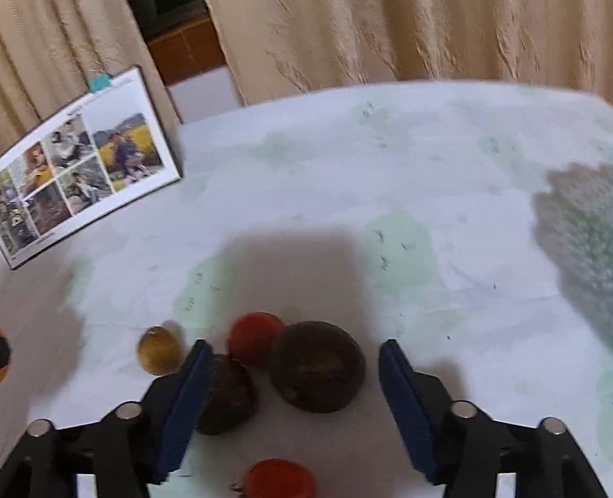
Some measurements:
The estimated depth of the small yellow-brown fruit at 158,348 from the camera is 16 cm.
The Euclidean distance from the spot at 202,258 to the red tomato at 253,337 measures 11 cm.
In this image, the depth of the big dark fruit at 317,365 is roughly 13 cm.
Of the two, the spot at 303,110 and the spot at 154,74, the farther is the spot at 154,74.
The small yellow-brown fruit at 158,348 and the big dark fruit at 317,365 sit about 9 cm from each other.
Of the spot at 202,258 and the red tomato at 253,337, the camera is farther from the spot at 202,258.
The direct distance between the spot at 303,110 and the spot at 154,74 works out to 42 cm.
